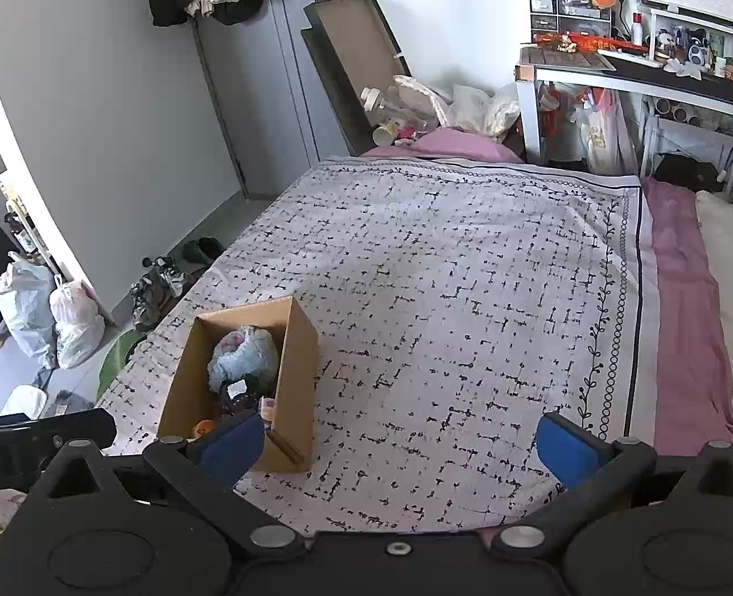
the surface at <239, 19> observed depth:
1297 mm
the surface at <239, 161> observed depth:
1917 mm
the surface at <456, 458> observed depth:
409 mm
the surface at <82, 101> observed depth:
1142 mm
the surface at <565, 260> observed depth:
594 mm
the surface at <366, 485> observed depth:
409 mm
